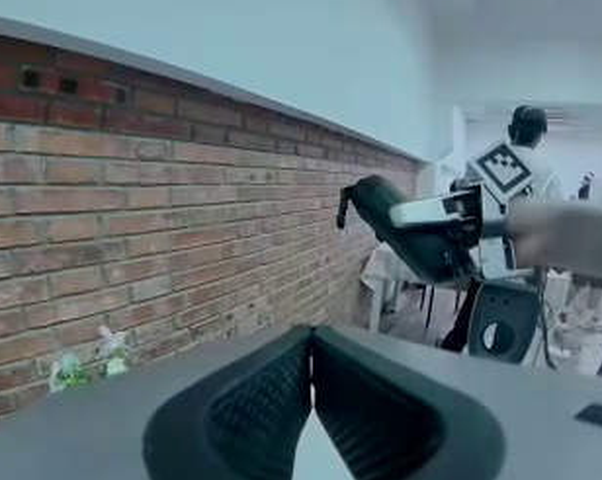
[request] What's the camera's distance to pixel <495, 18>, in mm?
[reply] about 2259 mm
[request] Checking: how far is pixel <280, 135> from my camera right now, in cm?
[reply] about 103.4 cm
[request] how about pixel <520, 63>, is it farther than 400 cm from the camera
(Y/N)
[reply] N
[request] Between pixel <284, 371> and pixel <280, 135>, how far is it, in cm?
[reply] about 103.2 cm
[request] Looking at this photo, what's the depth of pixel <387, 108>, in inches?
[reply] about 61.8 in
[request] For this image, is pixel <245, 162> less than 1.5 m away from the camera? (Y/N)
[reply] Y
